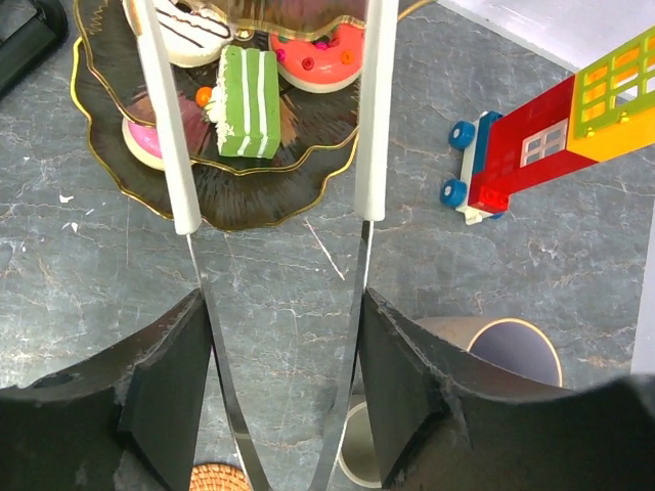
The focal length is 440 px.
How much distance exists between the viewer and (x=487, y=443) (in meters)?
0.06

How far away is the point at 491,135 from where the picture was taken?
1.440 feet

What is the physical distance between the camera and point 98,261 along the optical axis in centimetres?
35.6

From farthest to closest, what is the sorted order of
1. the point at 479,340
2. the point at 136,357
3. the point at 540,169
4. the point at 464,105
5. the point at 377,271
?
the point at 464,105
the point at 377,271
the point at 540,169
the point at 479,340
the point at 136,357

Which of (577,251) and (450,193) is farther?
(577,251)

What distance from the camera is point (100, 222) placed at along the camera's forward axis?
0.36 m

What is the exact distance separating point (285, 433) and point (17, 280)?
25.6 centimetres

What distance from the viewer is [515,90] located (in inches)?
20.59

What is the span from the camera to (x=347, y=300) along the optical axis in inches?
16.54

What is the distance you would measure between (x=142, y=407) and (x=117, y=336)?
0.32 metres

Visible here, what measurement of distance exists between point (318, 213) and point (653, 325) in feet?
1.37

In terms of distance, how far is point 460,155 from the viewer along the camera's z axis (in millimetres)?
485

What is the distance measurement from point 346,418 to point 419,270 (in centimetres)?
16.5

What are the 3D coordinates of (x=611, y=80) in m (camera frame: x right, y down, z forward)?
(0.189, -0.111, 0.312)

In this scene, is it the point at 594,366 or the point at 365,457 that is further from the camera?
the point at 594,366

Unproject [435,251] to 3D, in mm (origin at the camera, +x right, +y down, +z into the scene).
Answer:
(108, 6, 458)

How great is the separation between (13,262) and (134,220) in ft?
0.33

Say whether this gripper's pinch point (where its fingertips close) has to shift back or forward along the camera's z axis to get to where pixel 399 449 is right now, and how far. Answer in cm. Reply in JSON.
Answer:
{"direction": "back", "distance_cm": 5.4}

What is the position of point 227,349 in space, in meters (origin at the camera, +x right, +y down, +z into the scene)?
(-0.087, 0.090, 0.379)

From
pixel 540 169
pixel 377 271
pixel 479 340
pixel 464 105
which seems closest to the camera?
pixel 479 340

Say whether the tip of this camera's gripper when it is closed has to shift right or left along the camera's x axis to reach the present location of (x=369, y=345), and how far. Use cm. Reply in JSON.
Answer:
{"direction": "right", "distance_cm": 2.6}

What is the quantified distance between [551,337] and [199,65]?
43.5 cm

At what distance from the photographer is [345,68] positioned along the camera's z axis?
28.9 cm

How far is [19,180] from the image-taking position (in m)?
0.34

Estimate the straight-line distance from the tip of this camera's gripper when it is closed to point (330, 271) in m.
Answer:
0.27

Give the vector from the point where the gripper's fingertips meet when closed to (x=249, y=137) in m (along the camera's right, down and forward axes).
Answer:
(-0.031, -0.080, 0.106)
